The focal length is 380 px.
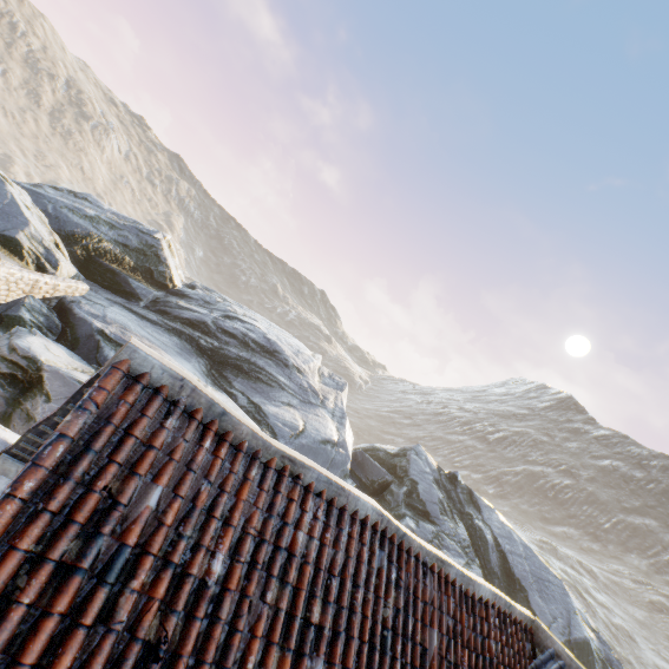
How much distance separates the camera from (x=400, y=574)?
4628 millimetres

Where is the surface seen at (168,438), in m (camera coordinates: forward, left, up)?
(3.27, 1.39, -0.87)

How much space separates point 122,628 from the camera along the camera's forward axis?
2.60m

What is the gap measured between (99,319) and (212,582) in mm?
14782

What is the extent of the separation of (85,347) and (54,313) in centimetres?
266

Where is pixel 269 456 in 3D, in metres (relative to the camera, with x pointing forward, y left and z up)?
(3.92, 0.65, -1.23)

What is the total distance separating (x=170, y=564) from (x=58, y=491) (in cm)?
95

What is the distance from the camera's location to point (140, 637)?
262 centimetres

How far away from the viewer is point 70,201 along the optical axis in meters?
20.1

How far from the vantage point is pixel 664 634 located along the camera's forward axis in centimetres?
4565

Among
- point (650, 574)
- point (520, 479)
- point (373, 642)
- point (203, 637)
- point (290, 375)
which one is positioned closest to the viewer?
point (203, 637)

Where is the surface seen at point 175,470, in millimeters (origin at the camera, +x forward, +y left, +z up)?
(3215, 1300, -1111)

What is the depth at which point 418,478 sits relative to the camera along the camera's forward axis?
70.9 feet

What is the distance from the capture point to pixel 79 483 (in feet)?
8.95

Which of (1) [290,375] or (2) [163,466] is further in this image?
(1) [290,375]

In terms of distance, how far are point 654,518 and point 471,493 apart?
252 feet

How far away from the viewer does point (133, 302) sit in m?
19.5

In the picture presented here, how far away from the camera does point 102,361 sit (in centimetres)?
1345

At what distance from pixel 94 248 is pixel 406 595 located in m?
20.7

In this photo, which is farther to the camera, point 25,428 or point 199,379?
point 199,379

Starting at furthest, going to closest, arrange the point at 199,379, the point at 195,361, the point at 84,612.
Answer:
the point at 195,361 > the point at 199,379 > the point at 84,612

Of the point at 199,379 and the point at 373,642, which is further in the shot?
the point at 199,379

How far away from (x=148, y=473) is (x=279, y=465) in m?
1.30
